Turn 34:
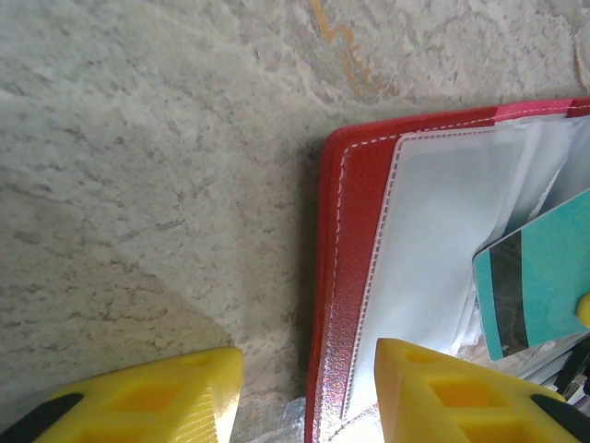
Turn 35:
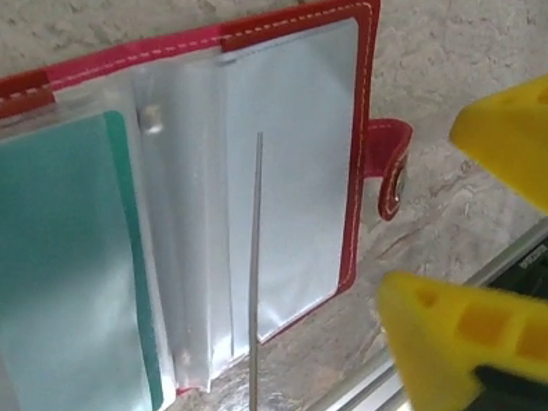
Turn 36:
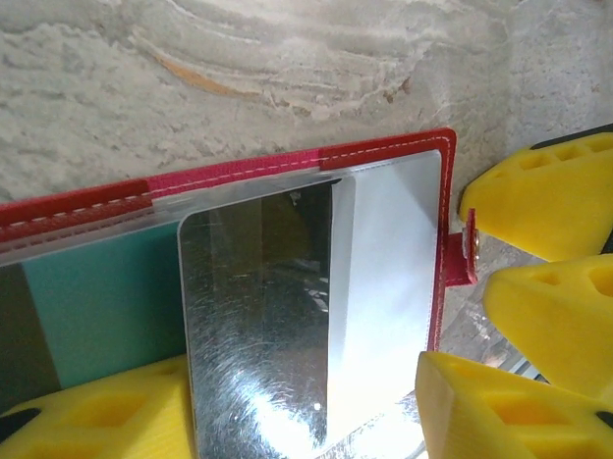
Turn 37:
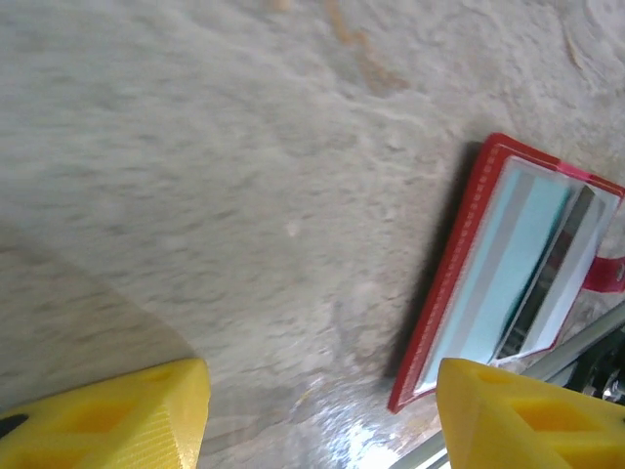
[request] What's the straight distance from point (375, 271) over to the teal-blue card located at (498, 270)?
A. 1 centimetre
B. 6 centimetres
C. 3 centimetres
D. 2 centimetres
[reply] B
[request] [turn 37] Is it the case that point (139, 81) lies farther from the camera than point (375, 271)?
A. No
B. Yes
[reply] A
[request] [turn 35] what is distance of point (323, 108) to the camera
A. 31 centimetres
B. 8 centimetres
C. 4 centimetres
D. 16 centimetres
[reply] D
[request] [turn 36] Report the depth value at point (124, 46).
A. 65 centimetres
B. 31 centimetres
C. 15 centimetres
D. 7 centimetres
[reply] D
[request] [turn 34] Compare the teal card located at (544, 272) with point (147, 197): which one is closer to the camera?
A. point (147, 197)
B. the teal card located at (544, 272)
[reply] A
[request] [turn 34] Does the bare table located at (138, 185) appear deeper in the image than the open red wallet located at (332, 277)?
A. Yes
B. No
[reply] B
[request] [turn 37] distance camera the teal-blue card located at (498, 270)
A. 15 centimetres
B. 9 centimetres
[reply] A
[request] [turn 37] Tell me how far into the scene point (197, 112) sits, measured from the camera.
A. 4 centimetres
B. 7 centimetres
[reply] B
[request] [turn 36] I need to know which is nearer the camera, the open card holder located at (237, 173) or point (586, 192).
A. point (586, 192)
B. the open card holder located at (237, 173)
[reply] B
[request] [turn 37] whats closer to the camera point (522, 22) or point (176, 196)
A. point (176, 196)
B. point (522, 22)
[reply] A
